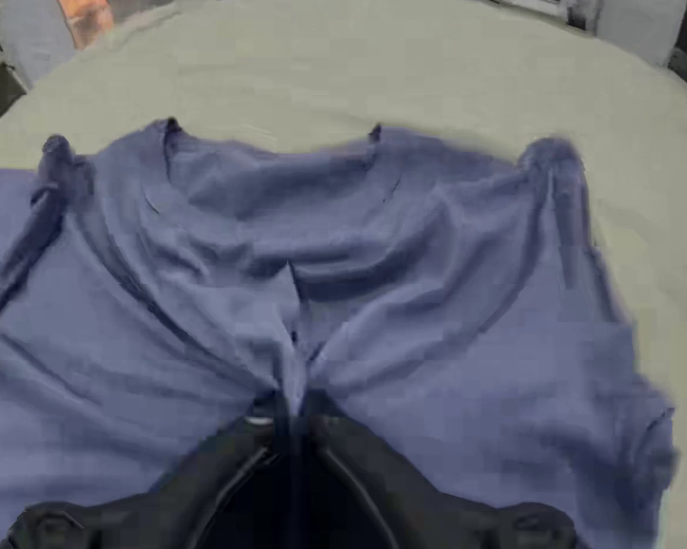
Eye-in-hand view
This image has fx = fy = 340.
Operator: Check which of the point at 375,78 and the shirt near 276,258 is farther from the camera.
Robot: the point at 375,78
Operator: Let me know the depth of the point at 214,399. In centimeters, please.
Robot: approximately 11.3 centimeters
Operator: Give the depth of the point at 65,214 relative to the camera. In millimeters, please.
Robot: approximately 147 millimeters
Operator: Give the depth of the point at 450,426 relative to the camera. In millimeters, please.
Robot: approximately 114 millimeters
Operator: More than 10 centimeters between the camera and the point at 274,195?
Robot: yes
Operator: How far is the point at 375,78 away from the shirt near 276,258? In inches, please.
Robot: approximately 9.2 inches
